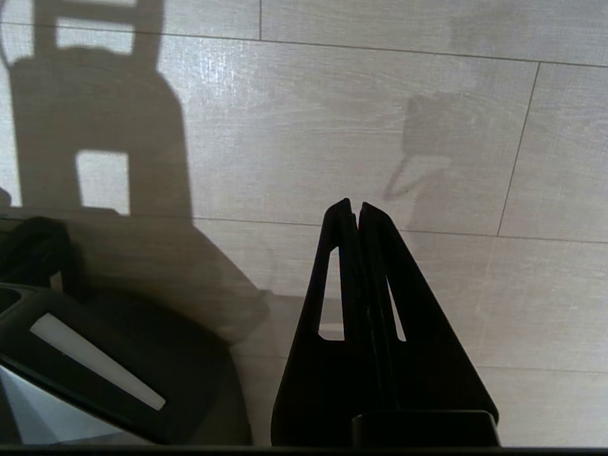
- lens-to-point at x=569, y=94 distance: 413 mm
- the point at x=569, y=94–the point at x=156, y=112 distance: 439 mm
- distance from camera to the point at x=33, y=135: 461 mm
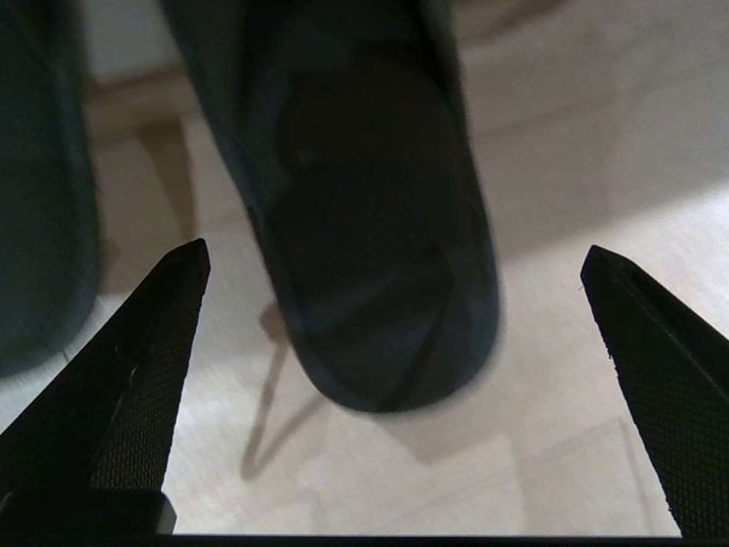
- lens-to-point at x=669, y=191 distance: 314 mm
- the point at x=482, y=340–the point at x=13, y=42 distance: 169 mm
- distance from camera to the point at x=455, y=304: 167 mm
